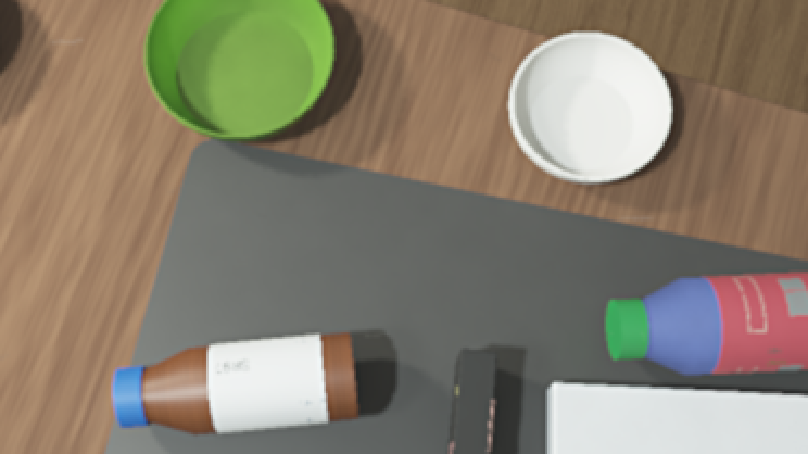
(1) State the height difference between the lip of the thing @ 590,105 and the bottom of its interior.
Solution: 2.1 centimetres
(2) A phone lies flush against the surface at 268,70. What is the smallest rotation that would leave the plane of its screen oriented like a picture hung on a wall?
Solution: 90°
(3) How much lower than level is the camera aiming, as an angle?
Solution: 71°
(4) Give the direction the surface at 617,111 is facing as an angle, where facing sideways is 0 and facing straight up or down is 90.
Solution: 89°
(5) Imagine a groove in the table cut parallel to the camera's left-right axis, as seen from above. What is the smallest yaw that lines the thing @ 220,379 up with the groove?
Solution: 6°
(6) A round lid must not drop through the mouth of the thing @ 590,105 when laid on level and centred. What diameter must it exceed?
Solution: 8.2 centimetres
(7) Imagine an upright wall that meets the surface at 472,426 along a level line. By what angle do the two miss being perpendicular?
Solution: 0°
